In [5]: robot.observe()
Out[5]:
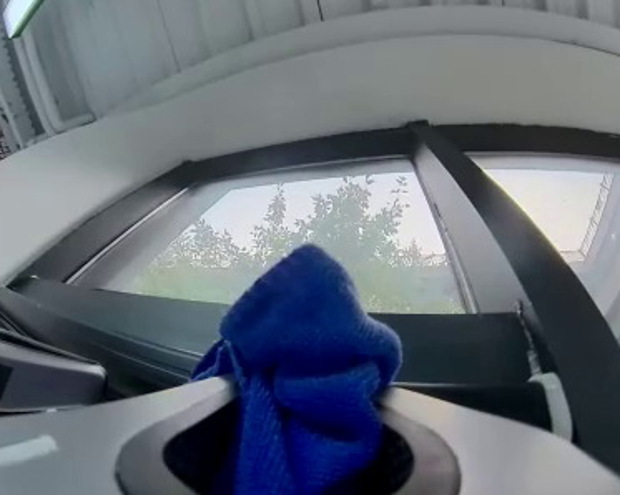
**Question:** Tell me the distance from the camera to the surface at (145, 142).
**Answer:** That's 81.4 cm.

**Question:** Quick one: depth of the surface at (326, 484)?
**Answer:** It's 6.0 cm away.

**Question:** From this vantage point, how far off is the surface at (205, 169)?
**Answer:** Its depth is about 99.1 cm.

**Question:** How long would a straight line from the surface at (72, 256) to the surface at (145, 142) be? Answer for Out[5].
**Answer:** Roughly 52.0 cm.

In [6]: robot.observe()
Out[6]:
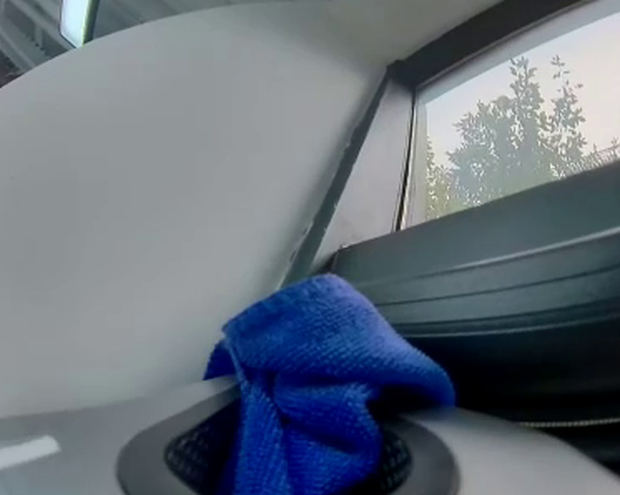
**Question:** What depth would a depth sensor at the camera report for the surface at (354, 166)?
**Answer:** Around 28.1 cm.

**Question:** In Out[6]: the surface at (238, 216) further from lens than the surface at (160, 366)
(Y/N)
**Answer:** Y

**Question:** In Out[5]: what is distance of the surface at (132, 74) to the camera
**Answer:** Roughly 104.6 cm.

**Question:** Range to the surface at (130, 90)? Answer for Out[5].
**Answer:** I'd say 110.6 cm.

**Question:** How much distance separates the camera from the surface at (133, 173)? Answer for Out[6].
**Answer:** 15.2 cm or so.

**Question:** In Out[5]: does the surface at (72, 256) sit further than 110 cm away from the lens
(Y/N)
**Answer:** N

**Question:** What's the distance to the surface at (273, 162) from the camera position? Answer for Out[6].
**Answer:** The camera is 25.0 cm from the surface at (273, 162).

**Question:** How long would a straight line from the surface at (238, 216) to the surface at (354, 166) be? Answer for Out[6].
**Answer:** About 15.0 cm apart.

